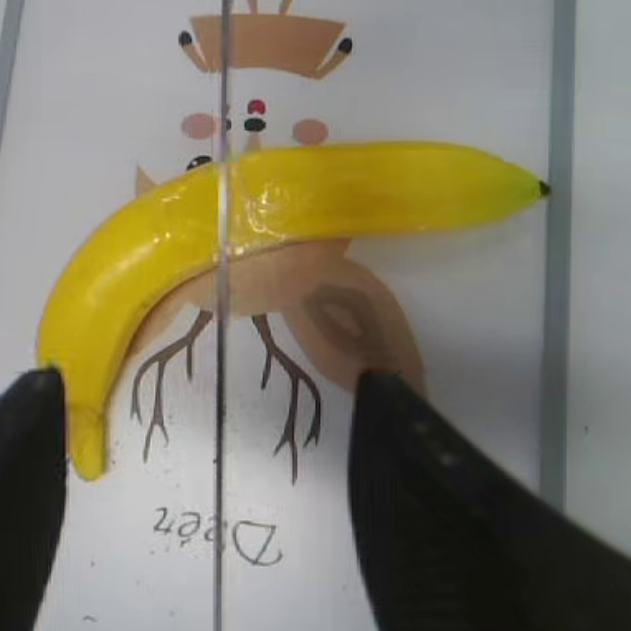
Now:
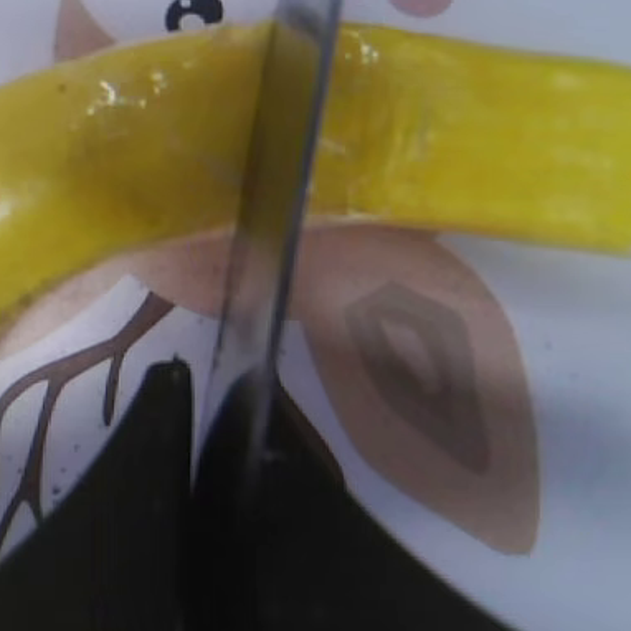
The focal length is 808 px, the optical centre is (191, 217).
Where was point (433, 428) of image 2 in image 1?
[361, 356]
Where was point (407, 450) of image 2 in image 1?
[349, 369]
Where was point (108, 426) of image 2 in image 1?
[190, 381]
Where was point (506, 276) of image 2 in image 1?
[385, 268]
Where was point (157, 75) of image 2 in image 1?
[171, 202]
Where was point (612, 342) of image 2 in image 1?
[453, 294]
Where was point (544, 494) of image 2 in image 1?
[431, 383]
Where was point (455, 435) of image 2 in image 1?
[374, 357]
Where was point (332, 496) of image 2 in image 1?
on the gripper
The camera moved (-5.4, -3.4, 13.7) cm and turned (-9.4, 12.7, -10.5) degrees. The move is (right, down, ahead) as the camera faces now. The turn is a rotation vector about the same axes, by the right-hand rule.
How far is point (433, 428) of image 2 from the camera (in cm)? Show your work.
Same point in image 1: (361, 356)
Lens distortion: small
With the camera's turn undone = (361, 356) rotated by (9.4, -12.7, 10.5) degrees = (164, 232)
Disparity in x = 164 - 433 = -269 px
Pixels from centre = 164 - 191 = -27 px
Depth = (focal length × move right - pixels from centre × move ahead) / disparity = (808 × (-5.4) - (-27) × 13.7) / (-269) = (-4363.2 - (-369.9)) / (-269) = -3993.3 / (-269) = 14.8 cm
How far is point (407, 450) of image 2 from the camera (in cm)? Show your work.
Same point in image 1: (349, 369)
Lens distortion: small
With the camera's turn undone = (349, 369) rotated by (9.4, -12.7, 10.5) degrees = (150, 243)
Disparity in x = 150 - 407 = -257 px
Pixels from centre = 150 - 191 = -41 px
Depth = (focal length × move right - pixels from centre × move ahead) / disparity = (808 × (-5.4) - (-41) × 13.7) / (-257) = (-4363.2 - (-561.7)) / (-257) = -3801.5 / (-257) = 14.8 cm
